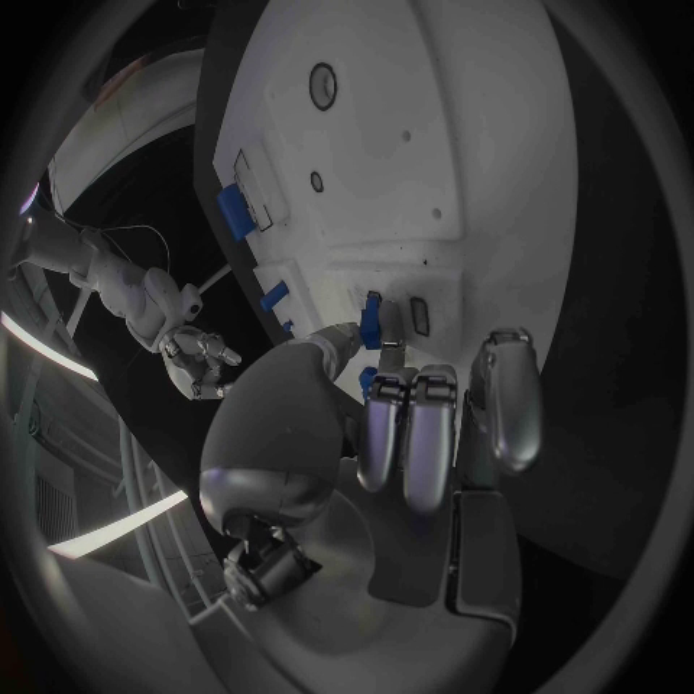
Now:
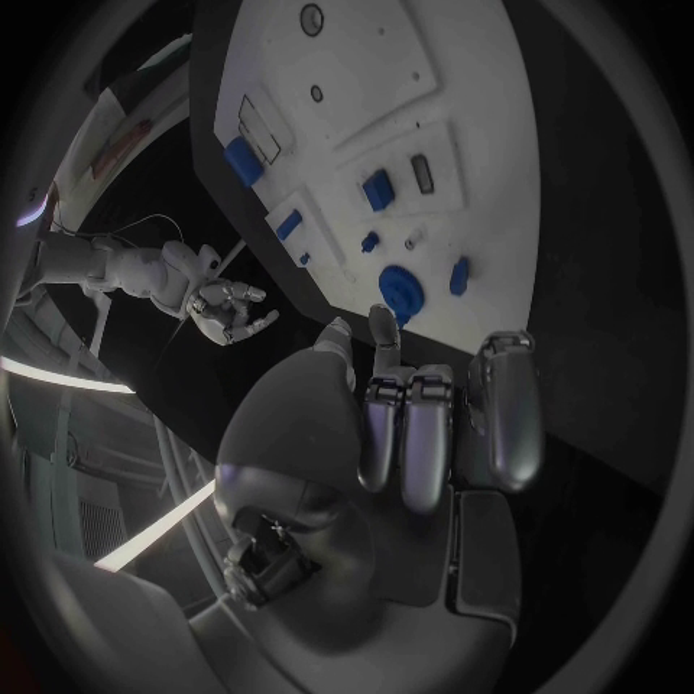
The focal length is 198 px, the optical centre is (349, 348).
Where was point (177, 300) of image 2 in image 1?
[151, 332]
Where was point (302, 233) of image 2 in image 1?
[288, 303]
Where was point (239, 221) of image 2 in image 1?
[230, 254]
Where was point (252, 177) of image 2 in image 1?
[243, 231]
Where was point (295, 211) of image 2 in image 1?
[283, 283]
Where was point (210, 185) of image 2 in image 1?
[207, 208]
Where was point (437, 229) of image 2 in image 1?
[425, 360]
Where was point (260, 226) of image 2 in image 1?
[249, 269]
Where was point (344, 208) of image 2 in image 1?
[333, 301]
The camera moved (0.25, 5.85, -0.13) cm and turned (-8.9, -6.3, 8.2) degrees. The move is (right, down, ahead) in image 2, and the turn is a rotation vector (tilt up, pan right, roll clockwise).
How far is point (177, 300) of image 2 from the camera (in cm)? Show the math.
Match in image 1: (151, 332)
Lens distortion: too large to triangulate
Depth ≈ 29.8 cm
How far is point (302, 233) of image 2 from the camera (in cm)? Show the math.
Match in image 1: (288, 303)
Lens distortion: too large to triangulate
Depth ≈ 28.9 cm
